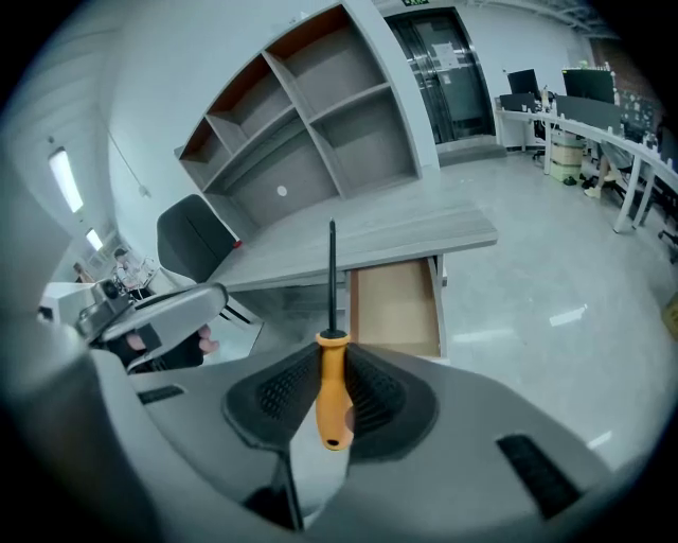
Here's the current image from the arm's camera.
What's the camera's distance to the screwdriver @ (333,360)? -> about 104 millimetres
How far do you reckon the spot at (410,176) is from the drawer @ (398,308)? -> about 419 millimetres
the depth at the drawer @ (398,308)? -> about 350 millimetres
